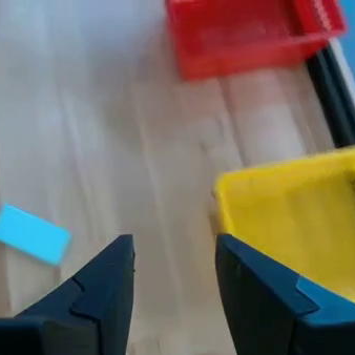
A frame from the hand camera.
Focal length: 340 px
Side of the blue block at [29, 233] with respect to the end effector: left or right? left
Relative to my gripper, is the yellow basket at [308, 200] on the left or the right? right
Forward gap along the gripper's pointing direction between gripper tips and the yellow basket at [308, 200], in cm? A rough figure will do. 19 cm
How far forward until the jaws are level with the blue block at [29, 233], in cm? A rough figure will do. 15 cm
